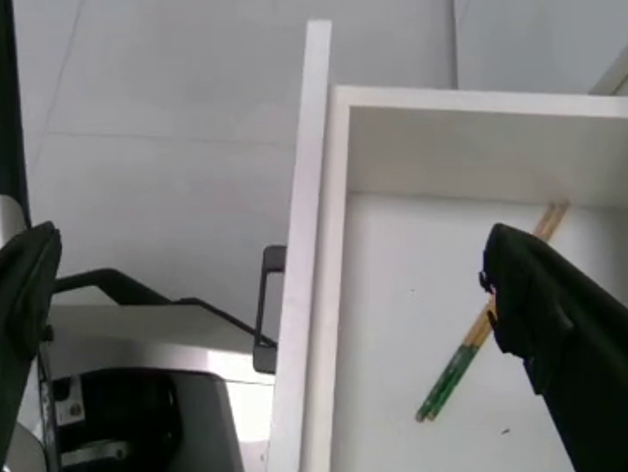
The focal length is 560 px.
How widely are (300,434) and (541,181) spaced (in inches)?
12.51

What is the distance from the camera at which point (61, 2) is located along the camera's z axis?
1.082 meters

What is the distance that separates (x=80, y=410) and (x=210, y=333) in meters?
0.180

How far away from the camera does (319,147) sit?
0.343 meters

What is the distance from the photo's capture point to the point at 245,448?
562mm

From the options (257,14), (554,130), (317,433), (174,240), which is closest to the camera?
(317,433)

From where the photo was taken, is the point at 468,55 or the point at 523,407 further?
the point at 468,55

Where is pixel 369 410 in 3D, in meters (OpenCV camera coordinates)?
(0.042, 0.140, 0.453)

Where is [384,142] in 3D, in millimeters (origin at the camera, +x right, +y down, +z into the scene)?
(54, -74, 458)

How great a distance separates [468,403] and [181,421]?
30.1 centimetres

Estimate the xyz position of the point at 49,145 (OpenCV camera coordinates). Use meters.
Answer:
(-0.473, -0.162, 0.949)

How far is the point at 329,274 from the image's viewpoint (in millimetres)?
354

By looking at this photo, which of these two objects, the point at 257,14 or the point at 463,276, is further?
the point at 257,14

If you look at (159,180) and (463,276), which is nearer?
(463,276)

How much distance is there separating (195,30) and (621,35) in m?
0.778

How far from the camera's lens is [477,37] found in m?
0.947

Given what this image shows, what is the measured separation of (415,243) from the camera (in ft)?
1.675

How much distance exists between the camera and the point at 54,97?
99.1cm

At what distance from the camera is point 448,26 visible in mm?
1036

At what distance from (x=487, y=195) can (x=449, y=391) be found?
0.581 ft

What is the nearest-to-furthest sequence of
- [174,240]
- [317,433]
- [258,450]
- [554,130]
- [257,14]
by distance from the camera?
[317,433], [554,130], [258,450], [174,240], [257,14]

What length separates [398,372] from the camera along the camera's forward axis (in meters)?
0.465

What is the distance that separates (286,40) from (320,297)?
2.588ft
